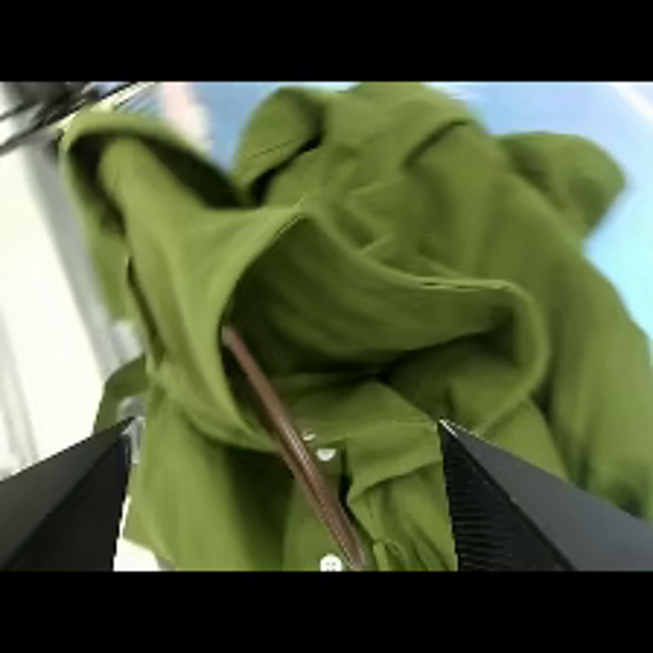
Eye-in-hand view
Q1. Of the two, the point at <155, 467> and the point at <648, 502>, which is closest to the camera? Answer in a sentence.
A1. The point at <648, 502> is closer to the camera.

